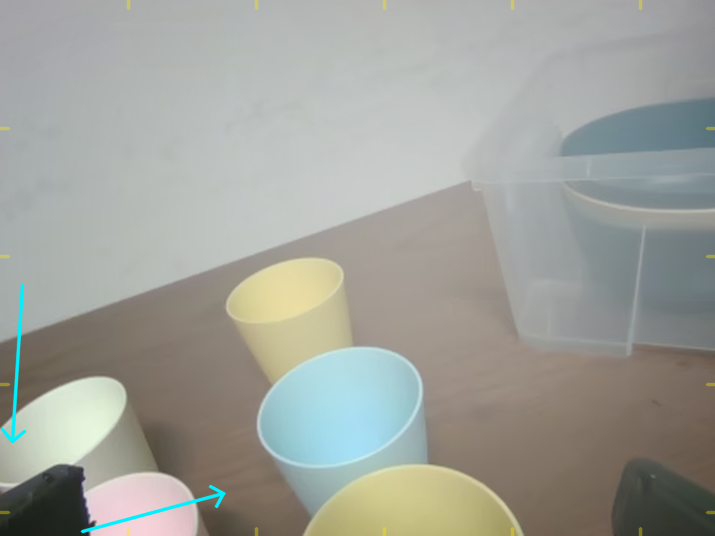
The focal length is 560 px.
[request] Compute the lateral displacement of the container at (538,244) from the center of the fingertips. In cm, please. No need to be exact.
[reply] 12 centimetres right.
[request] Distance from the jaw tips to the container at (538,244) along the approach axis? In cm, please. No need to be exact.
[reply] 25 centimetres.
